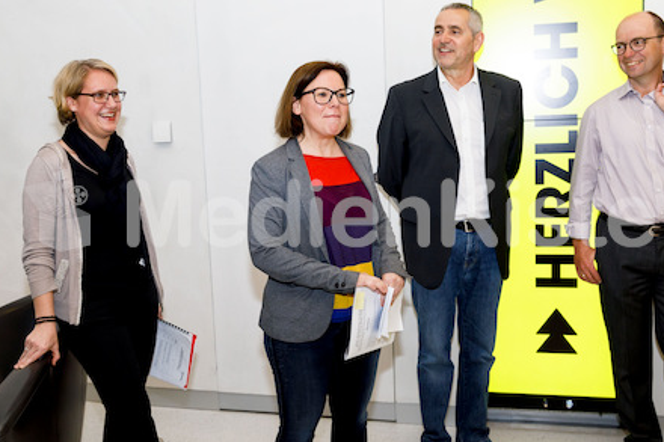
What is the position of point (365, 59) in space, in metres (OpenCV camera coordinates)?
(0.17, -0.83, 3.40)

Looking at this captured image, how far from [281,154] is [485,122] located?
44.0 inches

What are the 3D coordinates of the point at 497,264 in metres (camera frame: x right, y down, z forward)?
(0.73, 0.19, 2.93)

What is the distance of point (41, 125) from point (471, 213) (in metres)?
2.60

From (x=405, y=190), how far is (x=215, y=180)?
1.24 m

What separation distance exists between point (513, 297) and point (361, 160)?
1.51m

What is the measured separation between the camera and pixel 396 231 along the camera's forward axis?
3482 mm

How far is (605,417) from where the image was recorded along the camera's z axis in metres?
3.37

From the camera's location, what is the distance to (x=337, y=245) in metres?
2.11

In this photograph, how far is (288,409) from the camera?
211 centimetres

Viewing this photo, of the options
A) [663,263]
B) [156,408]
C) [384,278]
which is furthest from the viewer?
[156,408]

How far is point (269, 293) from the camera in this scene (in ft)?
7.06

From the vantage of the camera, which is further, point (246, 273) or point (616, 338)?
point (246, 273)

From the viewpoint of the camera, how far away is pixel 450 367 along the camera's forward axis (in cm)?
301

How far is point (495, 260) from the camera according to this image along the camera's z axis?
2916mm

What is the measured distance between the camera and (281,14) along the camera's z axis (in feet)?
11.5

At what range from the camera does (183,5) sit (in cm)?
361

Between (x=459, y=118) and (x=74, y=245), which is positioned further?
(x=459, y=118)

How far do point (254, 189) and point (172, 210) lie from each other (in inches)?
72.1

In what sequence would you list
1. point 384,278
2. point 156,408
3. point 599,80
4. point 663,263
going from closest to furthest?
point 384,278
point 663,263
point 599,80
point 156,408

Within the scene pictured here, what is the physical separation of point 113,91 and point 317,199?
882 mm

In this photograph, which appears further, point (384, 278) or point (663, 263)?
point (663, 263)

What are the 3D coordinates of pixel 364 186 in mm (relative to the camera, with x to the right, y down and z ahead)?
(108, -116, 2209)
